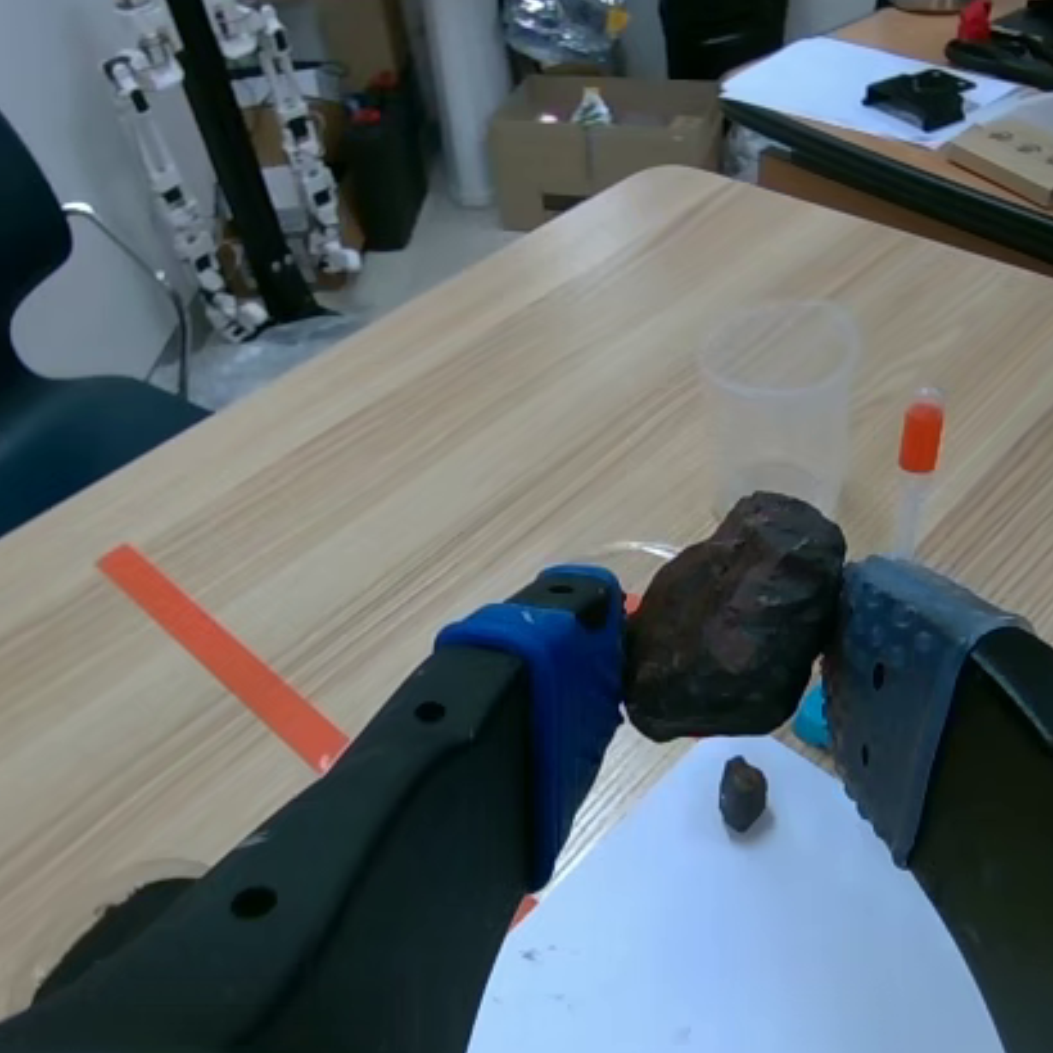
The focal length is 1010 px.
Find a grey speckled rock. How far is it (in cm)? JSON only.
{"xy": [733, 625], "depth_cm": 14.4}
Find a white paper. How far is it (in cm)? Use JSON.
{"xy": [818, 78], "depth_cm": 88.8}
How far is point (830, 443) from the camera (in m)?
0.477
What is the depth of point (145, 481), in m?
0.573
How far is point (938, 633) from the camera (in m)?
0.120
